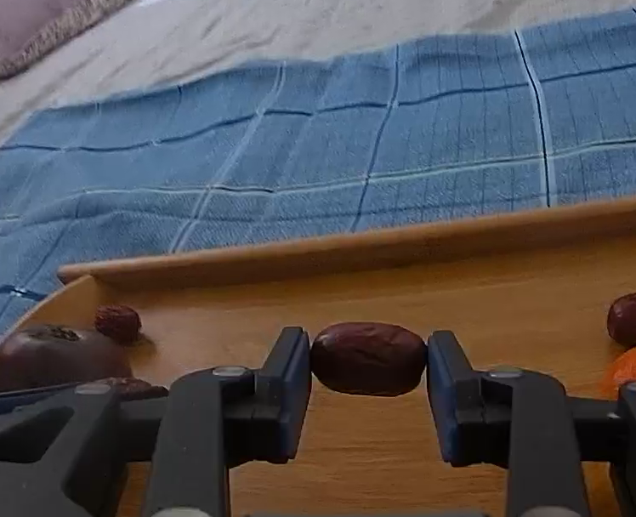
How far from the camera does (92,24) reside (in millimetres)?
1294

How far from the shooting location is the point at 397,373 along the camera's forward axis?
0.137m

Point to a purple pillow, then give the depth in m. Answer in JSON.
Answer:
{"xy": [28, 31], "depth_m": 1.150}

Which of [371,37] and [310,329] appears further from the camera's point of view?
[371,37]

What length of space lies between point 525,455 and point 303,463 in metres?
0.174

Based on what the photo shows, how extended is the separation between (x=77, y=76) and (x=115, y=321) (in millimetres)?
708

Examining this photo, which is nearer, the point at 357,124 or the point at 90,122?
the point at 357,124

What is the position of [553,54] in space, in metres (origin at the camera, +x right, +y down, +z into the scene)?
(0.186, -0.160, 0.462)

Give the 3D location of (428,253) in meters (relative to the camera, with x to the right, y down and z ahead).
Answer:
(0.053, -0.002, 0.303)

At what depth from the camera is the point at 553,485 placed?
6.5 centimetres

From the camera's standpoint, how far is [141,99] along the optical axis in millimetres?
610

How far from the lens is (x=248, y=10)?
0.916 m

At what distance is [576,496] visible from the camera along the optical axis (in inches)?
2.47

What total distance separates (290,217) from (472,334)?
15.9cm

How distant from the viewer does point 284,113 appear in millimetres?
494

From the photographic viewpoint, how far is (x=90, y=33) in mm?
1221

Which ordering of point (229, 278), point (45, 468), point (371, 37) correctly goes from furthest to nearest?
point (371, 37), point (229, 278), point (45, 468)

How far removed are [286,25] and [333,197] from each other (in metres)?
0.482

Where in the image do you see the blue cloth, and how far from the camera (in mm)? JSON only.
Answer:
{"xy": [419, 124], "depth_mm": 426}
